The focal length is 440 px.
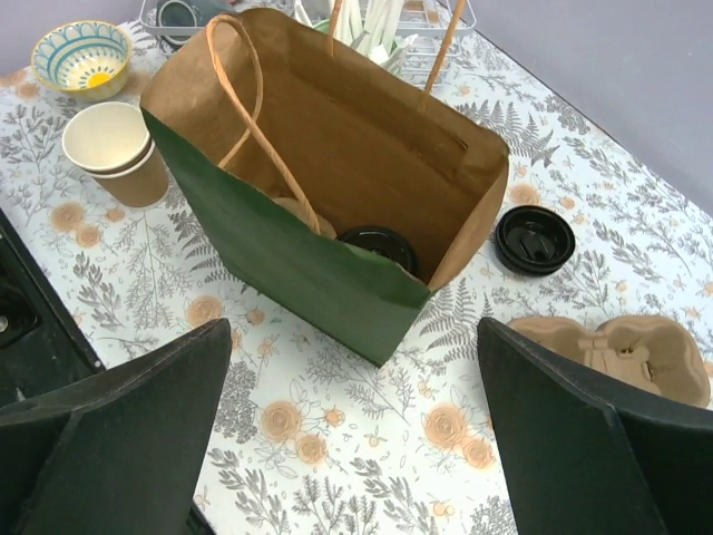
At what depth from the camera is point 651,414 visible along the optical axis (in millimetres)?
70

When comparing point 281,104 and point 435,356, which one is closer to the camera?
point 281,104

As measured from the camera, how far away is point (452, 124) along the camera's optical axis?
28.6cm

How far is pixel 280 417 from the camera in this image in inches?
17.81

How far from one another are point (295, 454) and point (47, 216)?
1.346 ft

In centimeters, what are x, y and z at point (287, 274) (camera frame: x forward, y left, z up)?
(36.3, 5.7, -0.2)

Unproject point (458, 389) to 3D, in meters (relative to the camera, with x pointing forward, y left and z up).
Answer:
(0.474, -0.110, -0.127)

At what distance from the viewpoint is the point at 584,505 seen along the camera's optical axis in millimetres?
79

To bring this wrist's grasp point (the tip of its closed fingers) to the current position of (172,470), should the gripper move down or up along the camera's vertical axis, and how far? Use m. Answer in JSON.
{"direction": "down", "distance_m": 0.028}

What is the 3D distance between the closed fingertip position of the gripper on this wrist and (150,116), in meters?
0.195

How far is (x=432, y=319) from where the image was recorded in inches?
19.83

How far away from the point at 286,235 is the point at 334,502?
28.6cm

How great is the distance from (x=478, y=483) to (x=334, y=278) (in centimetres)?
28.6

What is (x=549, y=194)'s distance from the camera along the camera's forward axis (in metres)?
0.582

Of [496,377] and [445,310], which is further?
[445,310]

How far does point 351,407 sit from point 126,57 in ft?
1.797

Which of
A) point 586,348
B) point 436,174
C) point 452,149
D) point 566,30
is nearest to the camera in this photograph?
point 452,149

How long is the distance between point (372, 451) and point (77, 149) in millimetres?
438

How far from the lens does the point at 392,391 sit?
469 mm

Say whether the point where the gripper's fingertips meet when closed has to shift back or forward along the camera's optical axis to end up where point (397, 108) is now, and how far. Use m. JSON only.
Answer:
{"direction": "forward", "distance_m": 0.154}

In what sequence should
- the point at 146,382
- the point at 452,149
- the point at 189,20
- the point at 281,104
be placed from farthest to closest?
the point at 189,20, the point at 281,104, the point at 452,149, the point at 146,382

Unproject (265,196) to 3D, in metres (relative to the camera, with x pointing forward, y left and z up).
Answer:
(0.253, 0.053, 0.044)

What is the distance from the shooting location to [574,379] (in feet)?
0.300

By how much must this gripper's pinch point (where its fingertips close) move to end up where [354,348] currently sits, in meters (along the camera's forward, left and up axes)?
(0.308, 0.001, -0.060)

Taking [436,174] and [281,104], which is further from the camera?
[281,104]

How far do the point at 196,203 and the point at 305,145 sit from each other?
0.114 meters

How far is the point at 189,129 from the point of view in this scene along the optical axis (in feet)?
1.015
